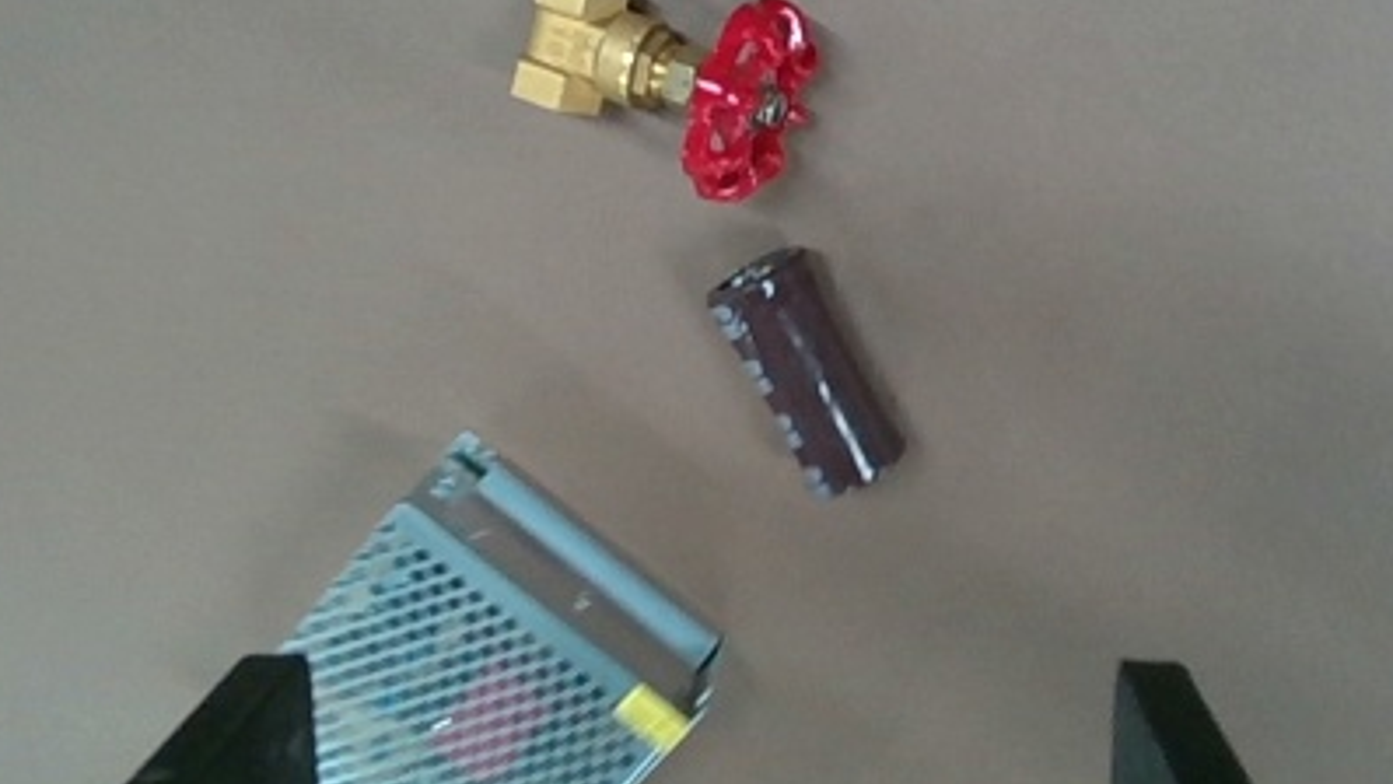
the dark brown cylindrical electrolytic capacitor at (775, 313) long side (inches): 2.5
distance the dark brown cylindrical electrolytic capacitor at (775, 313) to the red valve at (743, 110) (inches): 2.2
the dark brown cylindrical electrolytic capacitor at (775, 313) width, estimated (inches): 1.0
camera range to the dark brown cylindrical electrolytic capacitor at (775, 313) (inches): 13.6
